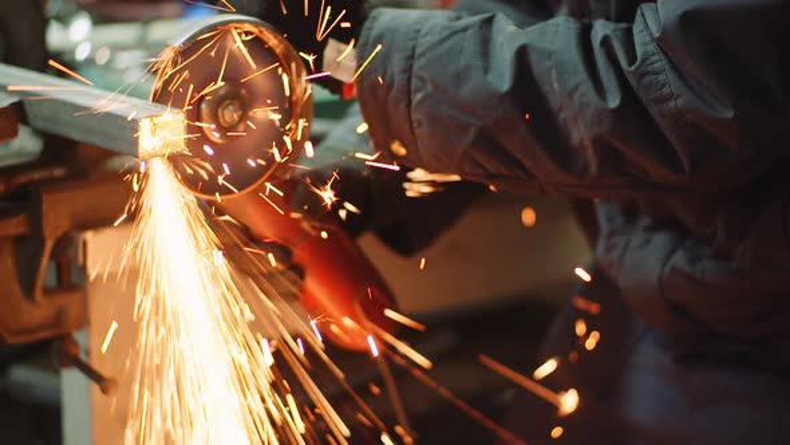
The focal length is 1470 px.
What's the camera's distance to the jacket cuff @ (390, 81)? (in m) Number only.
1.121
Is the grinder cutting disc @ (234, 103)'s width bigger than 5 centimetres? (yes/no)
yes
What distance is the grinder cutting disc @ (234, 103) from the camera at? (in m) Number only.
0.997
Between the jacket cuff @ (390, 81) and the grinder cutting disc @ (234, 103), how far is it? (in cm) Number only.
16.5
